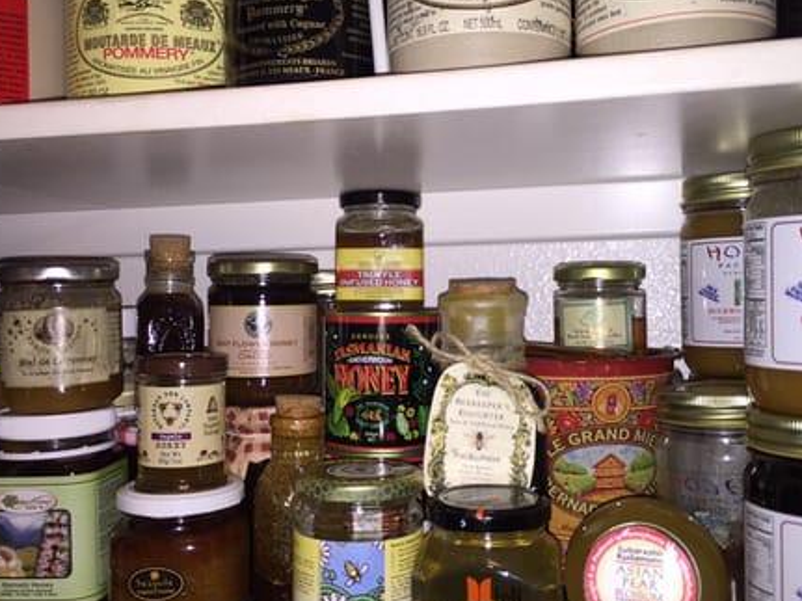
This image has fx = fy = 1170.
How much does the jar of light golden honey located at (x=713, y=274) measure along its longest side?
About 11.5 centimetres

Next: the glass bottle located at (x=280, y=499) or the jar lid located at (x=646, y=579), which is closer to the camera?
The jar lid

